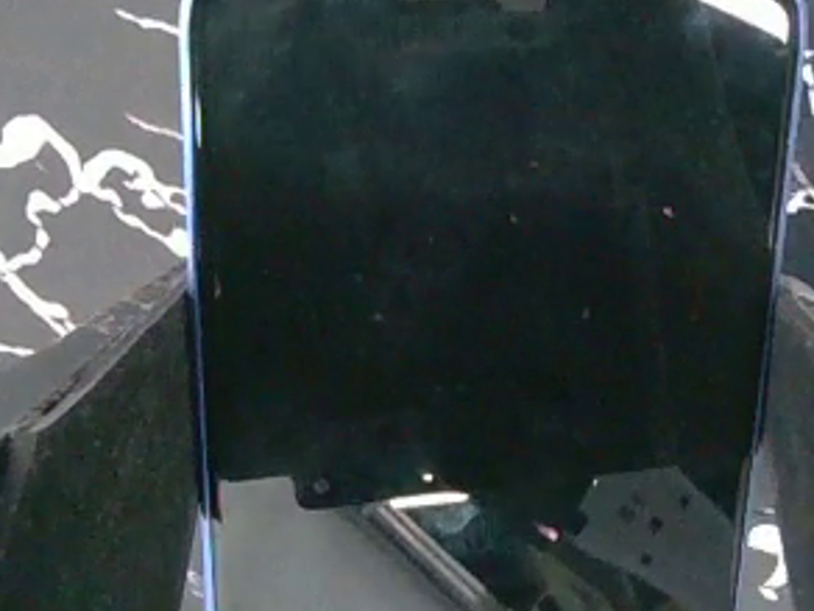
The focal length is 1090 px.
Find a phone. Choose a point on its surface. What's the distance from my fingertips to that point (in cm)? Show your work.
Where the fingertips would meet: pixel (497, 299), depth ≈ 14.9 cm
Phone: pixel (486, 149), depth ≈ 12.6 cm
Forward = object depth − fingertip depth = 12.6 − 14.9 = -2.3 cm
Right of the fingertips ≈ -0.1 cm
Down from the fingertips ≈ -2.0 cm
Total distance = √(forward² + right² + down²) = √((-2.3)² + (-0.1)² + (-2.0)²) = 3.0 cm
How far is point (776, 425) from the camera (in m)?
0.141
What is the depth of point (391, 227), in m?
0.127
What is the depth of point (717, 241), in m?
0.131
